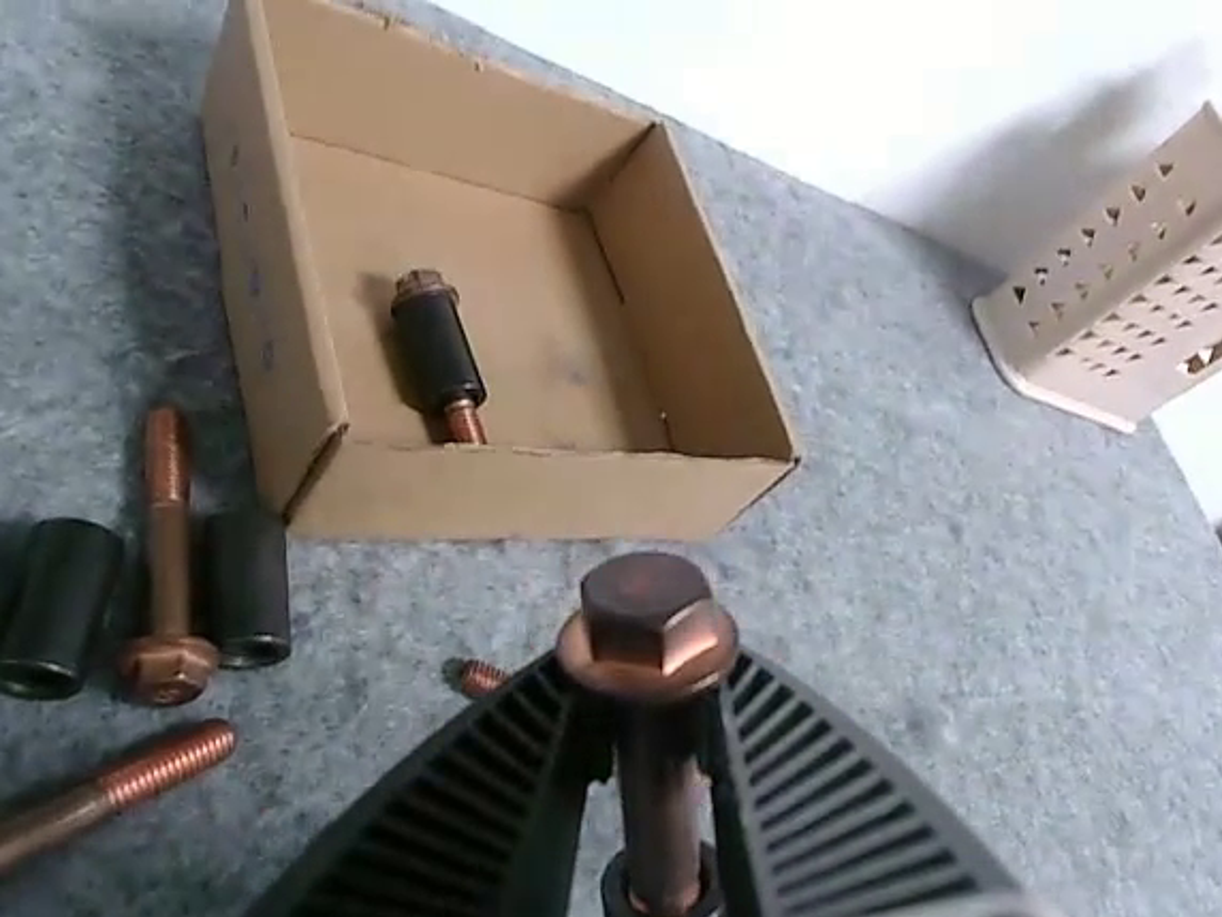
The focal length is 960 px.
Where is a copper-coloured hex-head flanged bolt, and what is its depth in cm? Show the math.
Pixel: (449, 385)
Opposite edges: (409, 368), (471, 350)
Apparent size = sqrt((471 - 409)^2 + (368 - 350)^2) = 65 px
True size: about 1.9 cm
Depth = focal length * true size / apparent size = 960 * 1.9 / 65 = 28.1 cm
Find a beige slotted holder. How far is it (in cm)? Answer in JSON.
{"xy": [1193, 261], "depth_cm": 49.4}
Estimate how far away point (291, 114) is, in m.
0.309
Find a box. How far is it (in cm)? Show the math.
Pixel: (372, 150)
Opposite edges: (223, 269), (725, 269)
Apparent size = 725 - 223 = 502 px
True size: about 15.9 cm
Depth = focal length * true size / apparent size = 960 * 15.9 / 502 = 30.4 cm
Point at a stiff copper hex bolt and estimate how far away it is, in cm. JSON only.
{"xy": [167, 667], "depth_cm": 20.2}
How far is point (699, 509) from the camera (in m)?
0.311
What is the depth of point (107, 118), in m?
0.278
